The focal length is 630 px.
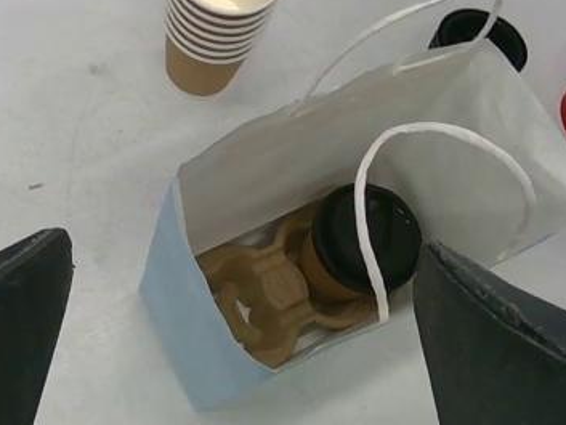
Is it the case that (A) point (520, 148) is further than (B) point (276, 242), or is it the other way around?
(B) point (276, 242)

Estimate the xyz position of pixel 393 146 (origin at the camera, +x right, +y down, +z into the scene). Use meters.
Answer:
(0.085, -0.051, 0.491)

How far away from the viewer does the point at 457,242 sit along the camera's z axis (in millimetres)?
475

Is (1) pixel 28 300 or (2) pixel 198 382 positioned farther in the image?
(2) pixel 198 382

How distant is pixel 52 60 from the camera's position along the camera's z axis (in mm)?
577

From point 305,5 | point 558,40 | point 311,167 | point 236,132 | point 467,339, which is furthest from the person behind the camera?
point 558,40

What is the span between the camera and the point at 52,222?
0.53 metres

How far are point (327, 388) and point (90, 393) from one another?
19.8cm

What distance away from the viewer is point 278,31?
66.0 cm

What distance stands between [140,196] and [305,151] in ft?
0.68

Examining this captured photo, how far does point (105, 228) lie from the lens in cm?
54.2

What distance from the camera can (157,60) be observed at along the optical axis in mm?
607

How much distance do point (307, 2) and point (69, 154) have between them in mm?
310

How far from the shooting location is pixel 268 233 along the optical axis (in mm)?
546

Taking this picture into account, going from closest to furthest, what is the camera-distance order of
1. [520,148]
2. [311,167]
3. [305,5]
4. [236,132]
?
[236,132] < [520,148] < [311,167] < [305,5]

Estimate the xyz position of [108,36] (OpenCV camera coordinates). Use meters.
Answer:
(-0.171, -0.172, 0.601)

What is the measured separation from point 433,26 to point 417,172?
30.7cm

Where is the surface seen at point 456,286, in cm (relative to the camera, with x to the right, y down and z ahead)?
(3.2, 1.3, 11.8)

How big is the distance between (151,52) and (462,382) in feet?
1.81

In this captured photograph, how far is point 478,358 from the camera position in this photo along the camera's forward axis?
10.6 centimetres

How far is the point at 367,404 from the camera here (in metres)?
0.56

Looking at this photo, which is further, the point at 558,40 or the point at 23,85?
the point at 558,40

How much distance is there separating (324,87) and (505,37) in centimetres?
18.6
